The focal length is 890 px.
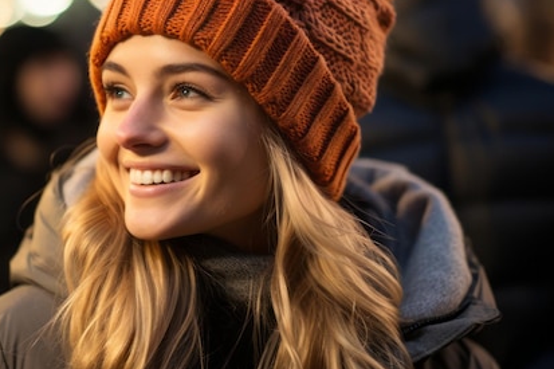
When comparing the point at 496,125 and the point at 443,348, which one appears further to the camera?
the point at 496,125

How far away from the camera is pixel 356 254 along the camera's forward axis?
1.86 m

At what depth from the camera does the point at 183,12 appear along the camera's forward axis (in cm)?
170

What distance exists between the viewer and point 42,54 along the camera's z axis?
4123 millimetres

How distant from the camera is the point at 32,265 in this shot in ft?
6.10

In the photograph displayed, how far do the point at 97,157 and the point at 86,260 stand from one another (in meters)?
0.33

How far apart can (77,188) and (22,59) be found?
232cm

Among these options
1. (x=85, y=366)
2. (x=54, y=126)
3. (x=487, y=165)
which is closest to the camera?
(x=85, y=366)

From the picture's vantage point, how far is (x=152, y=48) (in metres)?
1.73

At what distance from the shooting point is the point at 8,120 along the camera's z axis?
3.98m

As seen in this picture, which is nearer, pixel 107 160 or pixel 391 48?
pixel 107 160

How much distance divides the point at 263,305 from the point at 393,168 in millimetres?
750

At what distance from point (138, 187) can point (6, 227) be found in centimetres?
193

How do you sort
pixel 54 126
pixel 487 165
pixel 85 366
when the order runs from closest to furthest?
1. pixel 85 366
2. pixel 487 165
3. pixel 54 126

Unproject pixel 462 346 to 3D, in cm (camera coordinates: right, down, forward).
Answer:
(44, 38, 214)

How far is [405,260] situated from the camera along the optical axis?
2.13 m

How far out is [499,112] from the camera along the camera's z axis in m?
2.86

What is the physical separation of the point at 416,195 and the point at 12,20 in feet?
59.9

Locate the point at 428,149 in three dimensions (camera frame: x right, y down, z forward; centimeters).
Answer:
(48, -11, 286)

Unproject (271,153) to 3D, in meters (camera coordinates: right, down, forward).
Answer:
(-0.01, -0.06, 1.82)

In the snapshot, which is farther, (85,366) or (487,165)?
(487,165)

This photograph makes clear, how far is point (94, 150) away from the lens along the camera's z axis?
2119 millimetres

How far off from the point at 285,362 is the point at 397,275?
38 centimetres
